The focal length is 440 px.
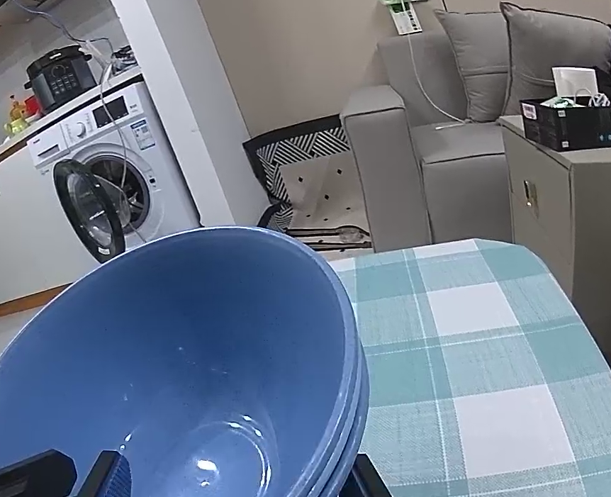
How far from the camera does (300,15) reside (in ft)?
5.749

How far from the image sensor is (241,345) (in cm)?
18.7

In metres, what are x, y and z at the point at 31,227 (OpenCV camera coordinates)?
(-1.336, -0.169, 1.859)

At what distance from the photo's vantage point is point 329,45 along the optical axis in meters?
1.798

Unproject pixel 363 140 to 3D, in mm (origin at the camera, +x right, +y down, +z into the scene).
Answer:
(167, -308, 1200)

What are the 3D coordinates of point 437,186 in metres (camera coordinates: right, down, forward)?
(0.384, -0.191, 1.220)

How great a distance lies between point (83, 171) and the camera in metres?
1.352

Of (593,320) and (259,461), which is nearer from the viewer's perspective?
(259,461)

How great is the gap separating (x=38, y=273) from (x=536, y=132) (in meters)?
2.255

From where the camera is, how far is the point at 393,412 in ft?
0.966

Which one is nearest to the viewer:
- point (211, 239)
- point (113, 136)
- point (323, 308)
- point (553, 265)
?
point (323, 308)

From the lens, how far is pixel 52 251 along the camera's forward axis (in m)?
1.904

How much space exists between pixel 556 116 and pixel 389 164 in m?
0.650

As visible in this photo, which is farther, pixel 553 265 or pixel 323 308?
pixel 553 265

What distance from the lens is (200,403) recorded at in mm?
191

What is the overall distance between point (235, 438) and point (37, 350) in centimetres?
10.4

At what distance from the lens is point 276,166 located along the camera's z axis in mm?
2069

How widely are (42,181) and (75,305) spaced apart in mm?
1895

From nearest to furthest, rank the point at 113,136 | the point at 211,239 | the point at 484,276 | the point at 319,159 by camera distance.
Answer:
the point at 211,239 → the point at 484,276 → the point at 113,136 → the point at 319,159

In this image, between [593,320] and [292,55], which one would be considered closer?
[593,320]

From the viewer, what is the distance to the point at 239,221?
172.4 cm

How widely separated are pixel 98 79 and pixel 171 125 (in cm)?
54.6

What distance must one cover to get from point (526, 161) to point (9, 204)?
2.149m
